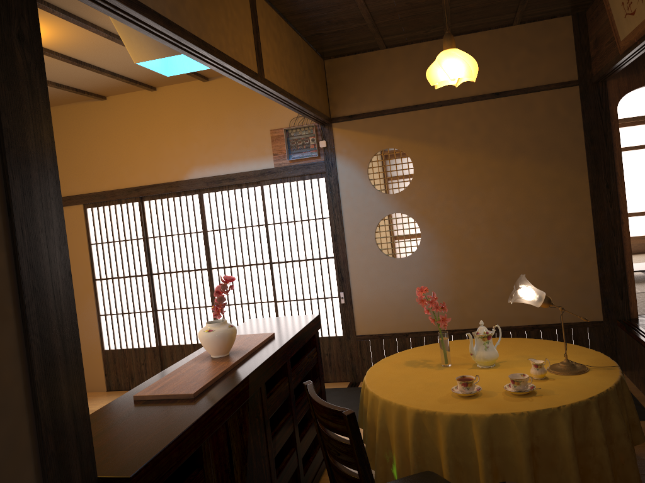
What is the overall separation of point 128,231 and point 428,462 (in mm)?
6683

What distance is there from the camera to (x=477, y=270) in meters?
4.96

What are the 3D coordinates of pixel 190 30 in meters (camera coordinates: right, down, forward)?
(-0.59, -0.87, 2.48)

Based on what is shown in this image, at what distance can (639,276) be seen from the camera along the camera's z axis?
661 cm

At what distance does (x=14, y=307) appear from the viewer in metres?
1.36

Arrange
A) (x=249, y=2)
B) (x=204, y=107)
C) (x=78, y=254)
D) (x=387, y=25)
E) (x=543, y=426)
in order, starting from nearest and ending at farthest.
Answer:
(x=543, y=426)
(x=249, y=2)
(x=387, y=25)
(x=204, y=107)
(x=78, y=254)

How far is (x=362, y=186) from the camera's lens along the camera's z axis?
16.9 feet

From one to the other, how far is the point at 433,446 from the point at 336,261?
9.32 feet

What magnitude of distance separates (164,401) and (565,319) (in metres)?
3.78

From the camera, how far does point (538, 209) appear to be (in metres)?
4.82

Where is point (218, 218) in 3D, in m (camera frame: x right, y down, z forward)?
(-1.04, -0.07, 5.57)

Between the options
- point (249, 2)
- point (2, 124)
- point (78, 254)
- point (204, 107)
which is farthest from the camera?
point (78, 254)

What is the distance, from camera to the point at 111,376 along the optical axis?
19.4ft

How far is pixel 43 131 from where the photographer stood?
1.50m

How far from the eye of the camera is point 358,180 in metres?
5.17

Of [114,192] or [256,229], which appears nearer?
[114,192]

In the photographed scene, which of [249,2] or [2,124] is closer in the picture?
[2,124]

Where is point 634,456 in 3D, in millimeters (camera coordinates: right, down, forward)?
(1395, 1036, 2496)

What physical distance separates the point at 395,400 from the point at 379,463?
0.34 metres

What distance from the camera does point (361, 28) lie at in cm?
443

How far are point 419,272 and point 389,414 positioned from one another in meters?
2.50

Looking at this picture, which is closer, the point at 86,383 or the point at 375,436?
the point at 375,436

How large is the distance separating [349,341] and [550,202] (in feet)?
7.18
